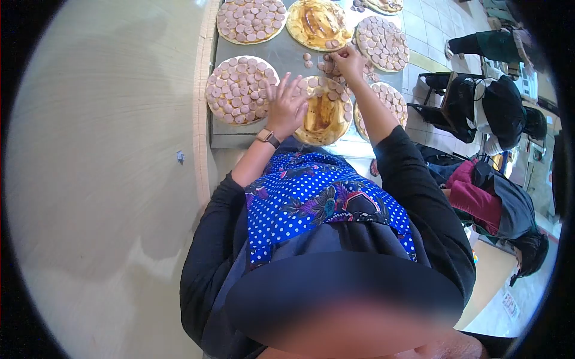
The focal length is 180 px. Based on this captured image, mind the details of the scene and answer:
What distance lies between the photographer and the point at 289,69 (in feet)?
1.510

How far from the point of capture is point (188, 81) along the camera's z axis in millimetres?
374

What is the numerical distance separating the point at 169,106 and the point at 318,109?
15.05 inches

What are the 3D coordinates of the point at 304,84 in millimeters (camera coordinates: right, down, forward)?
(49, -255, 461)

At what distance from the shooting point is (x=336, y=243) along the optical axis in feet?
0.695

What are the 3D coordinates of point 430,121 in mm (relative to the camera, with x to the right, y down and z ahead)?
(1282, -501, 1214)

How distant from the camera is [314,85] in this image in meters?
0.461

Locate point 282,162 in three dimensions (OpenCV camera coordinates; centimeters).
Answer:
(-1.4, -4.0, 50.8)

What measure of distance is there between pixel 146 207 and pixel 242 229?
209 mm

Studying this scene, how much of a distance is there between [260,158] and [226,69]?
0.930 ft

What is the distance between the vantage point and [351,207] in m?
0.222

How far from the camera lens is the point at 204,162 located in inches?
20.96

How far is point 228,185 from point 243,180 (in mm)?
37

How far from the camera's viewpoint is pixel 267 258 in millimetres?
197

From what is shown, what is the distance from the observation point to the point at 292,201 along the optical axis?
0.243 meters

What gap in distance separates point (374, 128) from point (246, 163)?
0.296m

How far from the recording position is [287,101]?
15.34 inches
